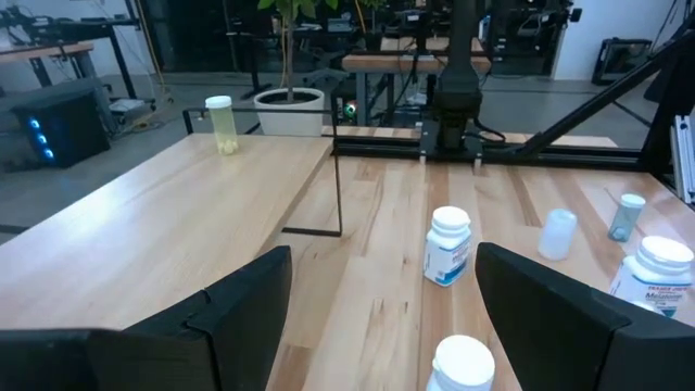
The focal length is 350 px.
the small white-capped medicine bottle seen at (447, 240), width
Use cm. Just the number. 5
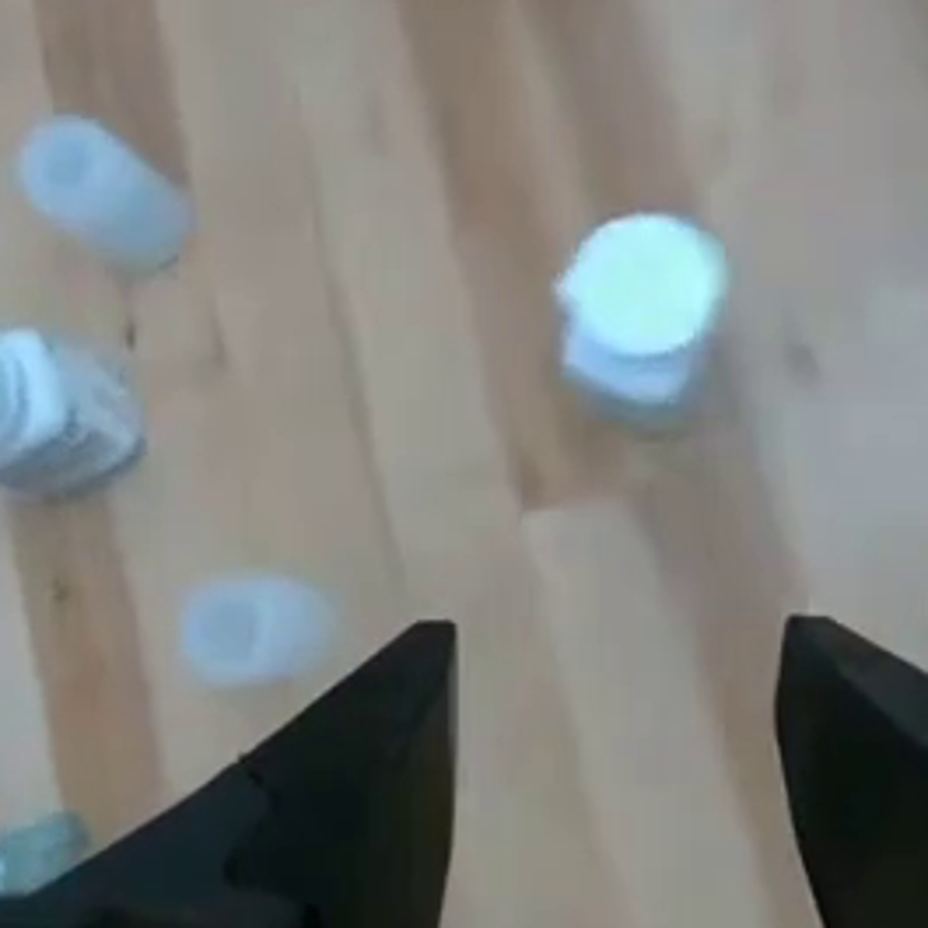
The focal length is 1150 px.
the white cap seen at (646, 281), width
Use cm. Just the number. 4
